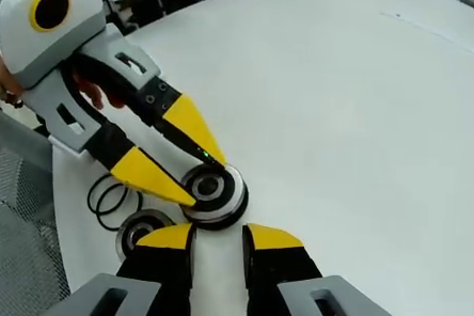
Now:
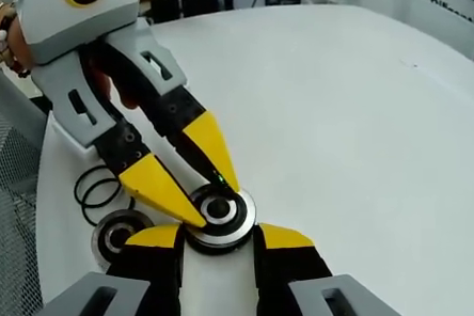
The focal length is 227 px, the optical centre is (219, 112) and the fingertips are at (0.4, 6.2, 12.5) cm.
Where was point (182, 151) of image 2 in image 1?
[169, 136]
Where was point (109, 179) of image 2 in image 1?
[117, 184]
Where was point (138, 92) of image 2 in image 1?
[120, 92]
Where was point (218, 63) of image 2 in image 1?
[200, 52]
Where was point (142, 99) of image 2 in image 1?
[126, 97]
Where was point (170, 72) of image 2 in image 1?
[144, 66]
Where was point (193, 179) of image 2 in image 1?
[185, 162]
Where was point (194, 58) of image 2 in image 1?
[178, 52]
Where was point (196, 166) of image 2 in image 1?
[185, 147]
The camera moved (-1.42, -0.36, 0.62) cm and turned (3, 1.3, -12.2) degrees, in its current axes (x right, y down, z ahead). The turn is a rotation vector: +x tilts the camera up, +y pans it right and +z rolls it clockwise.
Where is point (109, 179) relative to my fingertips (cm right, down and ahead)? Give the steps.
In image 1: (117, 184)
Lens distortion: large, but it mostly cancels out here
Without the rotation = (117, 184) rotated by (-3, -1.3, 12.2) degrees = (94, 174)
Disparity in x = 94 - 109 = -15 px
Pixels from centre = 94 - 219 = -125 px
Depth = (focal length · move right - pixels from centre · move ahead) / disparity = (227 · (-1.42) - (-125) · 0.62) / (-15) = (-322.34 - (-77.5)) / (-15) = -244.84 / (-15) = 16.3 cm
Right of the camera ≈ -8.9 cm
Down from the camera ≈ 5.4 cm
From the fingertips = (right, down, depth) - fingertips = (-8.9, 5.4, 16.3) - (0.4, 6.2, 12.5) = (-9.3, -0.8, 3.8) cm
Between the fingers? no
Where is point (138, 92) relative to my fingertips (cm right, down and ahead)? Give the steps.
In image 1: (120, 92)
Lens distortion: too large to triangulate
Depth ≈ 13.3 cm
Right of the camera ≈ -5.0 cm
Down from the camera ≈ -1.3 cm
From the fingertips = (right, down, depth) - fingertips = (-5.0, -1.3, 13.3) - (0.4, 6.2, 12.5) = (-5.4, -7.5, 0.8) cm
Between the fingers? no
